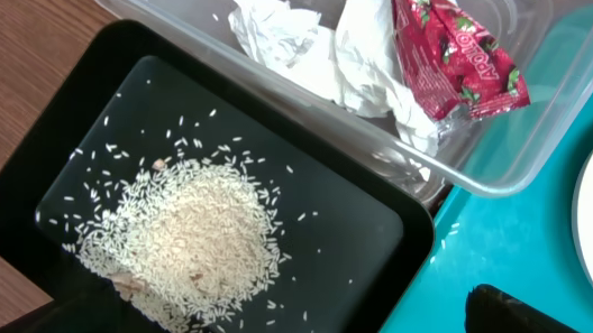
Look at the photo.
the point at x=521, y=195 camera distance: 25.7 cm
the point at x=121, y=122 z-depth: 29.0 cm
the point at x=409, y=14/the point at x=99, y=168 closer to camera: The point at x=409, y=14
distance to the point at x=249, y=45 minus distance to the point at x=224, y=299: -4.2 cm
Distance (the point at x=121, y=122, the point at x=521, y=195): 30.5 cm
